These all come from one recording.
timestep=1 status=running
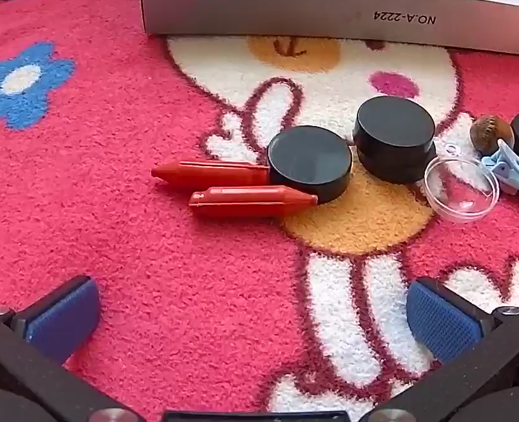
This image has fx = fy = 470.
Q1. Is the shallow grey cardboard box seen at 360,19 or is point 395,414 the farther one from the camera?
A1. the shallow grey cardboard box seen at 360,19

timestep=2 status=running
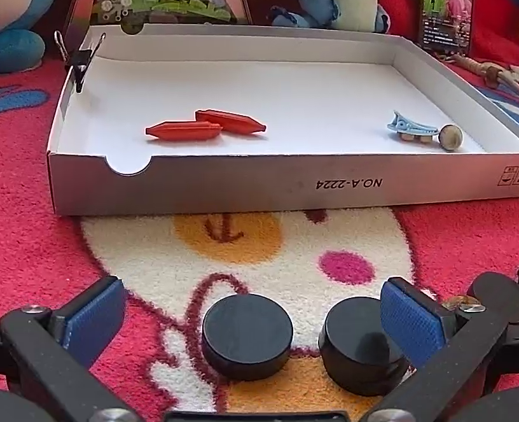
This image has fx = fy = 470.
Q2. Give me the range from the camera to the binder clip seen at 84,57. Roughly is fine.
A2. roughly 29 centimetres

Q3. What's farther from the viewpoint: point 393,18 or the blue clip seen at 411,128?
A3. point 393,18

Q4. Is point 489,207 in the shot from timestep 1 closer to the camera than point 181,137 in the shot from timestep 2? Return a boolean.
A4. true

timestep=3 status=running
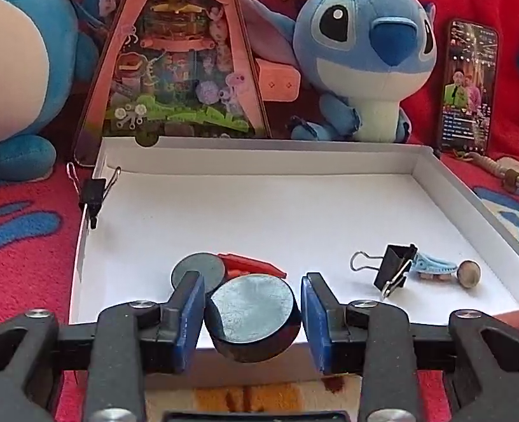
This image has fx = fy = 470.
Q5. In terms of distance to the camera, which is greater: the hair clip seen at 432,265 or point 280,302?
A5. the hair clip seen at 432,265

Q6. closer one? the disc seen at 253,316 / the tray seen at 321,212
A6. the disc

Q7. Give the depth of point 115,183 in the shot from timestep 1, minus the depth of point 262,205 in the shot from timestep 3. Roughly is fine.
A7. -19 centimetres

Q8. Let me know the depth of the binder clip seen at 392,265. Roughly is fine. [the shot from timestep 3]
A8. roughly 29 centimetres

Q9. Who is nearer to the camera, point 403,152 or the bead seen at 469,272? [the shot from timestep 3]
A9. the bead seen at 469,272

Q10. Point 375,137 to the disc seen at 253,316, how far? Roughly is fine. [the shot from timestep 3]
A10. roughly 32 centimetres

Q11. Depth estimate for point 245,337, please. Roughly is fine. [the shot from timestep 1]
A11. roughly 14 centimetres

